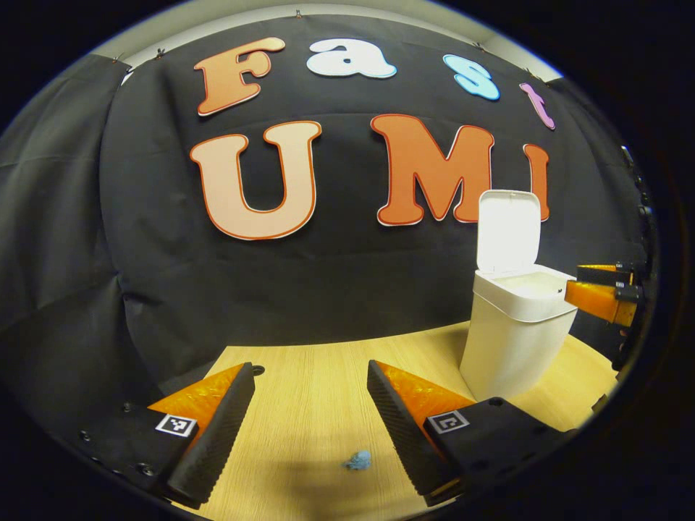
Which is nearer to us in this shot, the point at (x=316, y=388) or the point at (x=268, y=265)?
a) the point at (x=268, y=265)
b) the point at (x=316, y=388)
b
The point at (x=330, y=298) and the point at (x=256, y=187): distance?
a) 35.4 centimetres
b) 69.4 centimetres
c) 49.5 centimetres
a
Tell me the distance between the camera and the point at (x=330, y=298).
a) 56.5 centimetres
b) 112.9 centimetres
a
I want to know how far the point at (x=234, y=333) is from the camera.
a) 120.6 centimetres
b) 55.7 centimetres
b
